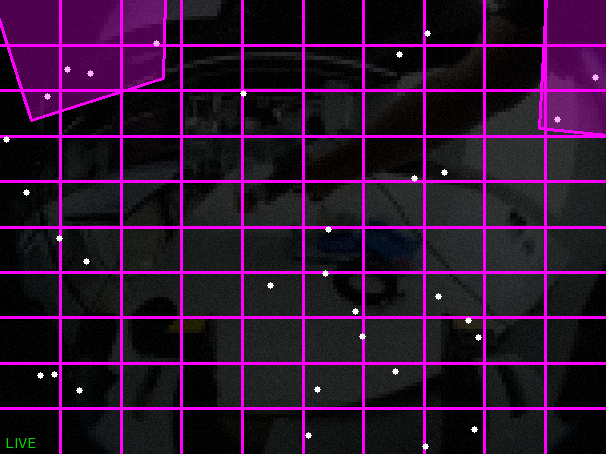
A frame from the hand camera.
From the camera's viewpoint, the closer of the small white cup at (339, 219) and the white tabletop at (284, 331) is the white tabletop.
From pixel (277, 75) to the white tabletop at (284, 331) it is 6429 mm.
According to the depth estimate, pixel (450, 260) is 429 mm from the camera.
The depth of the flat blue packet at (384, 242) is 407 mm.
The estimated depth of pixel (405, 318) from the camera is 276 mm.
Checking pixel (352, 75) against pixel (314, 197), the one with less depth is pixel (314, 197).
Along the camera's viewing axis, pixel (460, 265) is 413 mm out.
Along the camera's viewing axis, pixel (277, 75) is 4409 mm out.
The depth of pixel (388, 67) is 3198 mm.
